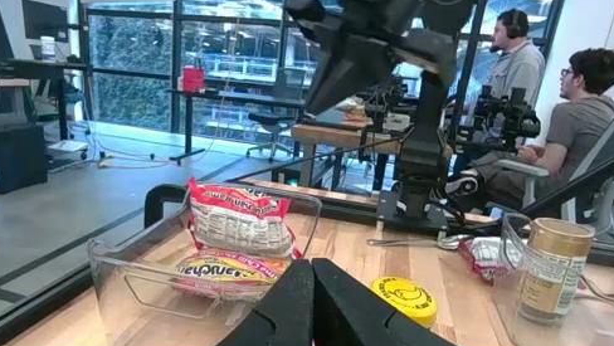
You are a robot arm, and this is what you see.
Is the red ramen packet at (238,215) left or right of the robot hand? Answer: left
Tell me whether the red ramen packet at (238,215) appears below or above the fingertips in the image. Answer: above
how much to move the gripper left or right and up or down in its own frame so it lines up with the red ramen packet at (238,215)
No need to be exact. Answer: left: 6 cm / down: 11 cm
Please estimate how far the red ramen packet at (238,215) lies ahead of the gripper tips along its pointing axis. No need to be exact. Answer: 33 cm
